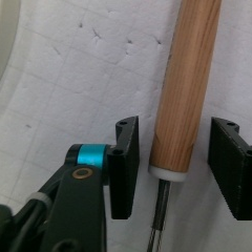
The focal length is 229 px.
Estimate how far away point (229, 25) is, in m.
0.112
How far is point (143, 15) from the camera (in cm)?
11.2
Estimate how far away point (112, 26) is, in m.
0.111
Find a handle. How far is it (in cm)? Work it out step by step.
Position in the image: (188, 79)
Edges: (164, 80), (205, 88)
Size in the image = √((205 − 164)² + (88 − 80)²) = 42 px
Actual size ≈ 1.7 cm
Distance from the camera = focal length × actual size / size in the image = 229 × 1.7 / 42 = 9.3 cm
